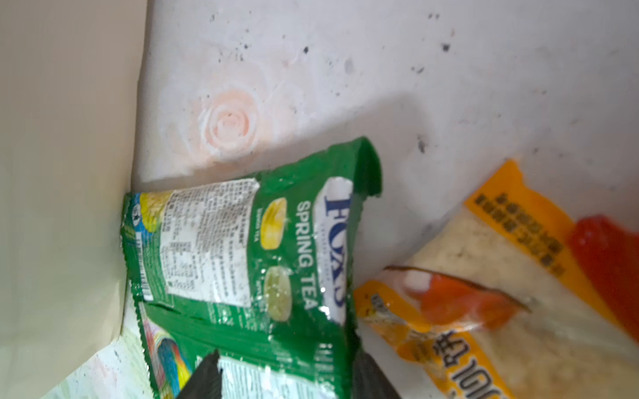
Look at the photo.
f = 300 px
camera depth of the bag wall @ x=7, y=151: 0.083 m
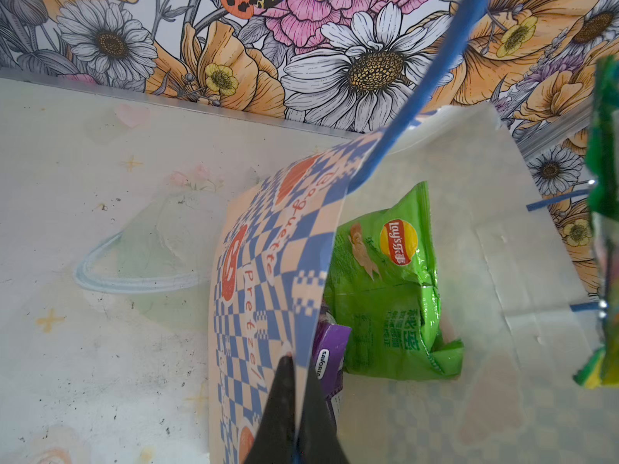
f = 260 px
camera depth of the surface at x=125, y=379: 0.283 m
